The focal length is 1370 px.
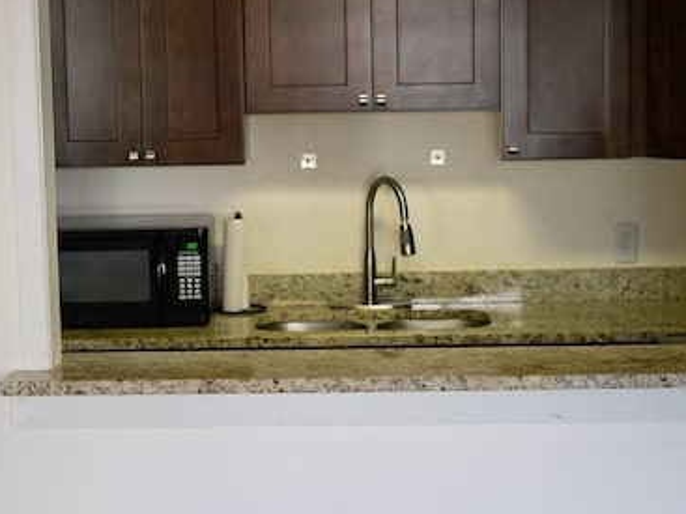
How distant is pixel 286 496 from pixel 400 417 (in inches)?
11.9

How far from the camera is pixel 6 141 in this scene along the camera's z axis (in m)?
2.94

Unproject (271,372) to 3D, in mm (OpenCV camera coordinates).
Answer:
(-153, 250, 2965)

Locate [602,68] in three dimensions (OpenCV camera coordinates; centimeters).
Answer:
(81, -59, 437)

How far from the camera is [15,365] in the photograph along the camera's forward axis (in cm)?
298

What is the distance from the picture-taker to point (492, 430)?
2953mm

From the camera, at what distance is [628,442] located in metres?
2.96

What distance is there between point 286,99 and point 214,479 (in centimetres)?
173

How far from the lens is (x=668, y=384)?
2.91 meters

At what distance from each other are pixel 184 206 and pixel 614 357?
6.62ft

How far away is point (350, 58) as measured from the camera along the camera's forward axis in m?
4.37

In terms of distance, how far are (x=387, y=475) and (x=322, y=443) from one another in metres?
0.16

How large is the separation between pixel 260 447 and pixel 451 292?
6.07 ft

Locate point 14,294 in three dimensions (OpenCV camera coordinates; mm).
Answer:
(-718, 82, 2965)

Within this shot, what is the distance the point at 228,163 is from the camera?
4.43 meters

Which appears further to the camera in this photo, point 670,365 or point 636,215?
point 636,215

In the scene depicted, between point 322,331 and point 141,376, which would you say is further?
point 322,331

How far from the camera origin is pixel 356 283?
4.73 m

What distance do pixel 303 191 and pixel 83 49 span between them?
902 millimetres

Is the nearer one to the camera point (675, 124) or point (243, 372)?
point (243, 372)

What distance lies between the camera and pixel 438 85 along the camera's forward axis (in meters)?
4.37
